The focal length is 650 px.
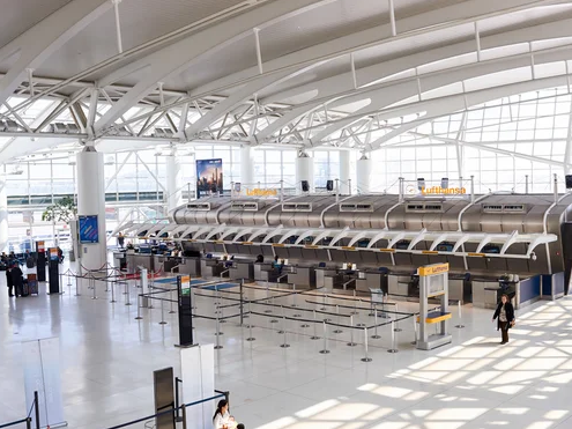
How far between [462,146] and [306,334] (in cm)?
3433

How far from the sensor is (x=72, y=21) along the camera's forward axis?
16.9 metres

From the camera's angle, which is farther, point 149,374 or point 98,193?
point 98,193

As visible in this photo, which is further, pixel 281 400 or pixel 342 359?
pixel 342 359

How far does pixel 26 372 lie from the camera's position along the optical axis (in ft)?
33.6

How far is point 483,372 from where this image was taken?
42.1 feet

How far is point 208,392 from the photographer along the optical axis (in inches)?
389

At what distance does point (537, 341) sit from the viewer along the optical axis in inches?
603

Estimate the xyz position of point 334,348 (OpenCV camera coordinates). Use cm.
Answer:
(113, 312, 1514)

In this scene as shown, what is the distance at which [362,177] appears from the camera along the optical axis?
47.3 metres

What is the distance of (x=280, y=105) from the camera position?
121ft

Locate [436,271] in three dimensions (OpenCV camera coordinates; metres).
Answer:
(3.57, 1.34, 15.47)

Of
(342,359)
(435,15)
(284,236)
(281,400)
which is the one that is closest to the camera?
(281,400)

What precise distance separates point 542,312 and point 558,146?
27803 mm

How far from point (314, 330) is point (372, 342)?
1.82m

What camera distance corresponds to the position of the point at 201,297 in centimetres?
2330

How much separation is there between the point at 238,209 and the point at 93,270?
7.36 m

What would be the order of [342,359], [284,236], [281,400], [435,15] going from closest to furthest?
1. [281,400]
2. [342,359]
3. [435,15]
4. [284,236]

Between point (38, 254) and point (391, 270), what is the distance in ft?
50.4

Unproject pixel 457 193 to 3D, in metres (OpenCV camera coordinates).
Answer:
(6.51, -0.79, 24.81)

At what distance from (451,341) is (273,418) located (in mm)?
6421

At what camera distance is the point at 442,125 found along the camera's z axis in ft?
162

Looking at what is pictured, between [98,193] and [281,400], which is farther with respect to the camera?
[98,193]
